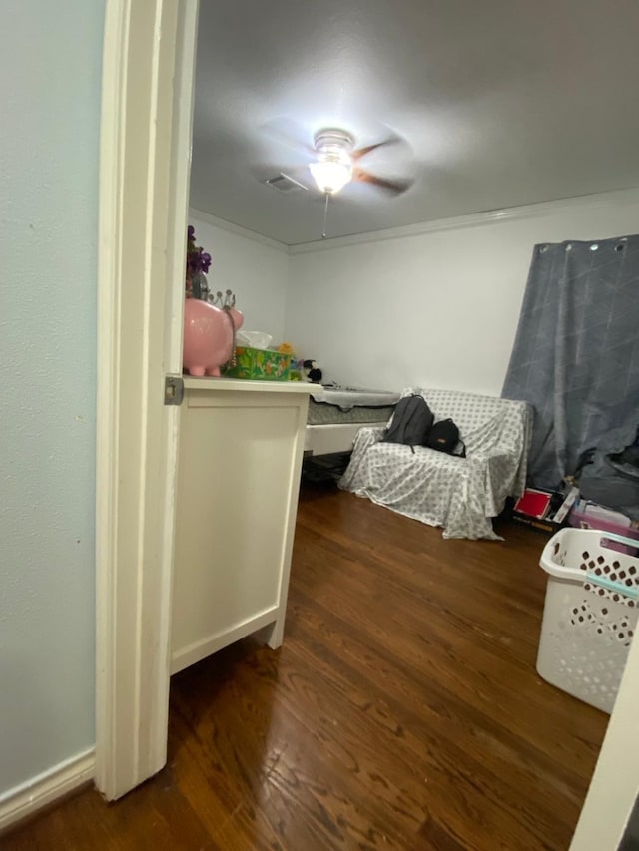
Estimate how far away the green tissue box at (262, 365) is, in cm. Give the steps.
Opposite edges: (224, 369), (290, 377)
Physical size ~ 18.5 cm
Size in the image = sqrt((290 - 224)**2 + (377 - 369)**2) = 66 px
Focal length ~ 380 px
Depth = focal length * physical size / size in the image = 380 * 18.5 / 66 = 106.5 cm
